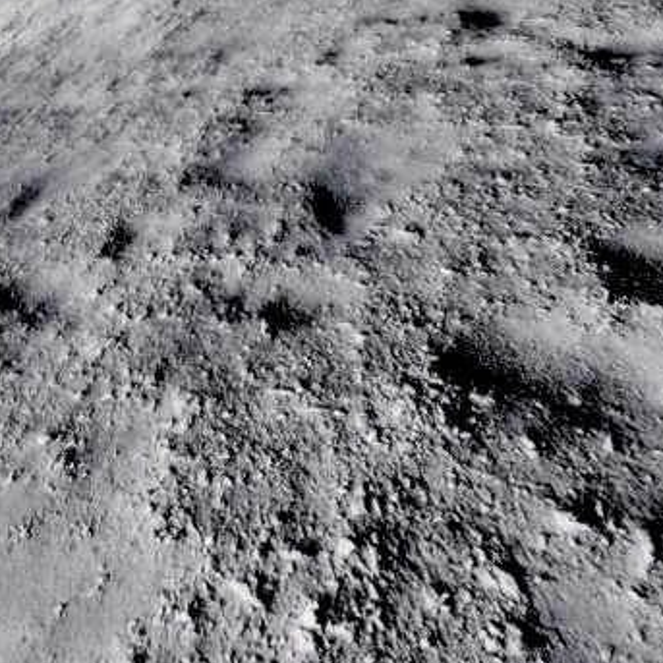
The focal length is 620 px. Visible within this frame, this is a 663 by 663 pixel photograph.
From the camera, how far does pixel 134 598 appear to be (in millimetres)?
2699

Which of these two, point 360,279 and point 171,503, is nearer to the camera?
point 171,503

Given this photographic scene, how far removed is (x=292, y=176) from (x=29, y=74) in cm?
1016

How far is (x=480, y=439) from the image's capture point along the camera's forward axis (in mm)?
2813

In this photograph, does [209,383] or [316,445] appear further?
[209,383]

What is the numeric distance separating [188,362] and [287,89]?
15.7ft

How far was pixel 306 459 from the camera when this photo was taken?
3.00 metres

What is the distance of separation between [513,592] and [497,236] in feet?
7.49

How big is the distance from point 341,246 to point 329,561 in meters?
2.34

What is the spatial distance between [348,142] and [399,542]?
13.4ft

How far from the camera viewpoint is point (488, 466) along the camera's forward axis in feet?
8.86

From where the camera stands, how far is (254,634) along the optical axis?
2.44 m

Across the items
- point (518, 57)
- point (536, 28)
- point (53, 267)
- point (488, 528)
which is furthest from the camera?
point (536, 28)

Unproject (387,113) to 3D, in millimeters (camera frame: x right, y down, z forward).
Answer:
(546, -2165, 5971)

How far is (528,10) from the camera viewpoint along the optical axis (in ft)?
22.9

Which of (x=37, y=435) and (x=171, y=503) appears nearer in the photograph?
(x=171, y=503)

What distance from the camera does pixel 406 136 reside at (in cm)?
544

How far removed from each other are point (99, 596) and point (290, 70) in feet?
22.7

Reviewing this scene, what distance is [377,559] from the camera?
2523mm

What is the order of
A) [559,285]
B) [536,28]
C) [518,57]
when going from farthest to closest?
[536,28] → [518,57] → [559,285]

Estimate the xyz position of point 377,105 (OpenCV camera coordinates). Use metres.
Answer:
(0.47, -2.33, 6.20)

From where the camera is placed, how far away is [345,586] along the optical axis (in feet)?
8.13

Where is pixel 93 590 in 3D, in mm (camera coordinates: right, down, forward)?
(-1051, 1131, 2785)
